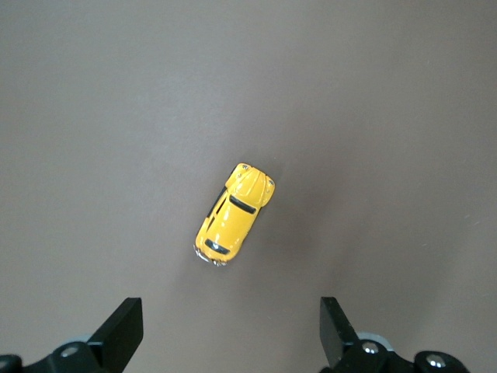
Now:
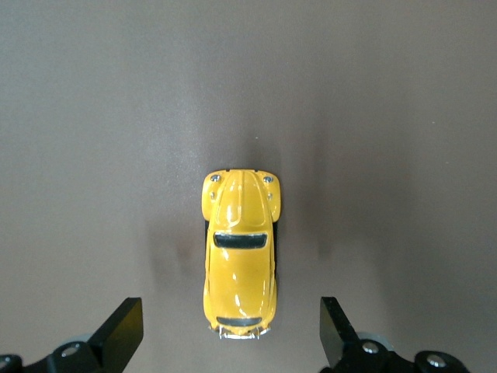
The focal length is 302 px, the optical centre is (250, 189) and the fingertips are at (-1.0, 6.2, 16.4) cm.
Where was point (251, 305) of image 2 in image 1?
[229, 240]
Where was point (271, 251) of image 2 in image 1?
[254, 219]
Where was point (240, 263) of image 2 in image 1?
[236, 216]
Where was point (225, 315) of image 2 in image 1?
[212, 239]
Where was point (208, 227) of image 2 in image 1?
[226, 190]
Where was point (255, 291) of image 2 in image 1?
[235, 234]
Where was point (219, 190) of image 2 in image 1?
[244, 174]
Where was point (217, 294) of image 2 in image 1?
[214, 227]
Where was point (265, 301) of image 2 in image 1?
[236, 244]
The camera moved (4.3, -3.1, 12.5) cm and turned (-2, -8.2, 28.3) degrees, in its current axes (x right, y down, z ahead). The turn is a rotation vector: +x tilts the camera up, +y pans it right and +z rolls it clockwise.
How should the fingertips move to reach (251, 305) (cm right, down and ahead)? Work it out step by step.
In image 1: (229, 240)
Lens distortion: small
Corrected for the turn = (229, 240) rotated by (2, 8.2, -28.3) degrees = (295, 223)
Parallax in y = 223 - 305 = -82 px
Pixels from centre = 223 - 189 = 34 px
Depth = (focal length * move down - pixels from centre * move ahead) / parallax = (302 * (-3.1) - 34 * 12.5) / (-82) = (-936.2 - 425) / (-82) = -1361.2 / (-82) = 16.6 cm
Right of the camera = (x - centre x) * depth / focal length = (251 - 250) * 16.6 / 302 = 0.1 cm
Down from the camera = (y - centre y) * depth / focal length = (305 - 189) * 16.6 / 302 = 6.4 cm
Offset = (right, down, depth) - fingertips = (0.1, 6.4, 16.6) - (-1.0, 6.2, 16.4) = (1.1, 0.2, 0.2) cm
Would the fingertips close on that exact spot? yes
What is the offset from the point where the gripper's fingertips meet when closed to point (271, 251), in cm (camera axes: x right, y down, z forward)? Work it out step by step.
In image 1: (254, 219)
Lens distortion: small
Corrected for the turn = (254, 219) rotated by (2, 8.2, -28.3) degrees = (307, 193)
Parallax in y = 193 - 251 = -58 px
Pixels from centre = 193 - 189 = 4 px
Depth = (focal length * move down - pixels from centre * move ahead) / parallax = (302 * (-3.1) - 4 * 12.5) / (-58) = (-936.2 - 50) / (-58) = -986.2 / (-58) = 17.0 cm
Right of the camera = (x - centre x) * depth / focal length = (271 - 250) * 17.0 / 302 = 1.2 cm
Down from the camera = (y - centre y) * depth / focal length = (251 - 189) * 17.0 / 302 = 3.5 cm
Offset = (right, down, depth) - fingertips = (1.2, 3.5, 17.0) - (-1.0, 6.2, 16.4) = (2.2, -2.7, 0.6) cm
Would the fingertips close on that exact spot? no
